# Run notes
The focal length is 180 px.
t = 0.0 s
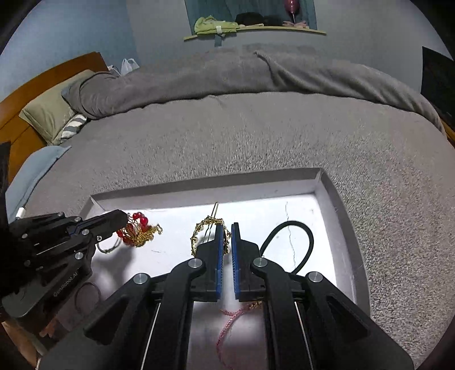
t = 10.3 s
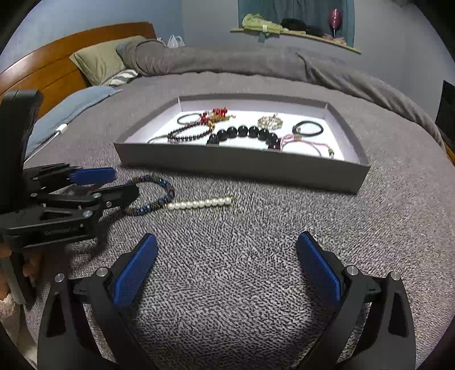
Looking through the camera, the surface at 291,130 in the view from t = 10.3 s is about 23.7 centimetres away.
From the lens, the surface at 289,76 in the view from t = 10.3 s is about 54.1 centimetres away.
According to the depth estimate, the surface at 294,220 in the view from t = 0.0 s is 14.9 centimetres from the camera.
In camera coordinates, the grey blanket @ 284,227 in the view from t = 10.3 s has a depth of 12.6 centimetres.
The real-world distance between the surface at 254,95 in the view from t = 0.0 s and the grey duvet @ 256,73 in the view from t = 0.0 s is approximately 8.5 centimetres.
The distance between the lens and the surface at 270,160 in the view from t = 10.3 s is 14.7 centimetres.
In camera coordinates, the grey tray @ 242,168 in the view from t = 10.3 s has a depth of 16.1 centimetres.
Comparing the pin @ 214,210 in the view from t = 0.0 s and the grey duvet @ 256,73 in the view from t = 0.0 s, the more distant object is the grey duvet.
